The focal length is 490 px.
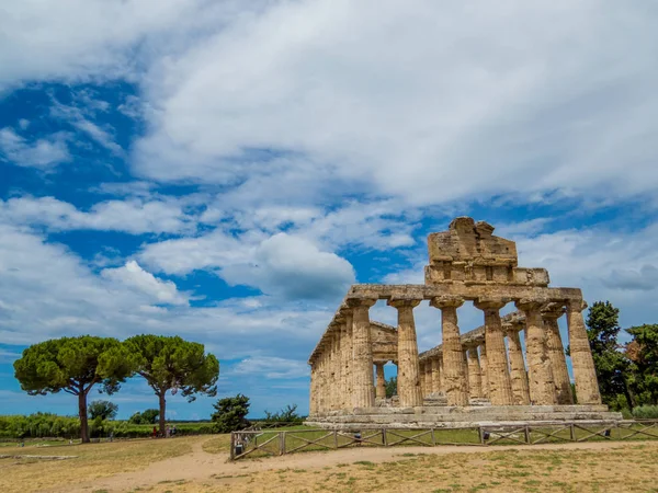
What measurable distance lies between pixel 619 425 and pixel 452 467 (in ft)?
42.0

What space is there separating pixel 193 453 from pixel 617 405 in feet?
116

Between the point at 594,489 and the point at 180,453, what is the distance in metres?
20.1

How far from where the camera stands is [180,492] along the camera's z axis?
1349 centimetres

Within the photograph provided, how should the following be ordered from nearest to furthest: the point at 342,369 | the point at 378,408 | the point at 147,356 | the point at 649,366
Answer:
the point at 378,408 → the point at 342,369 → the point at 649,366 → the point at 147,356

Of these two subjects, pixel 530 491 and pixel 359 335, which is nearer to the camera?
pixel 530 491

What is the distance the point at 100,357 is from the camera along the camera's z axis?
141 feet

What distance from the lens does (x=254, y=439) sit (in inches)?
877

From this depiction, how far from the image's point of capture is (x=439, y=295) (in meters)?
27.7

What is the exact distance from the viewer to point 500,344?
1121 inches

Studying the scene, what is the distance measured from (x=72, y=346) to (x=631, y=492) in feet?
141

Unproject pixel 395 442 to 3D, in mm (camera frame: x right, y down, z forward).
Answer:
(2763, 8152, 20422)

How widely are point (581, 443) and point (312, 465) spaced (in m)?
11.3

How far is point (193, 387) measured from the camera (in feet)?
171

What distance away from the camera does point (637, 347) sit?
136 ft

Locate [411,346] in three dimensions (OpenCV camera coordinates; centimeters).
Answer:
(460, 557, 2723)

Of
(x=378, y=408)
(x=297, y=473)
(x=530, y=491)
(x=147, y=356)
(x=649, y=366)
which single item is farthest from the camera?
(x=147, y=356)

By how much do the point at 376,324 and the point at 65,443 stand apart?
2925 centimetres

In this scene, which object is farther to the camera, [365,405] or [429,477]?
[365,405]

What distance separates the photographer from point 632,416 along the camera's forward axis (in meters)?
34.3

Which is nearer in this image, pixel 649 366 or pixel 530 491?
pixel 530 491

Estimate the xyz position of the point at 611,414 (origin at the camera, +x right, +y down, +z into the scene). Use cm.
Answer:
(1531, 912, 2658)

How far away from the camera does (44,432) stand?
5025 cm
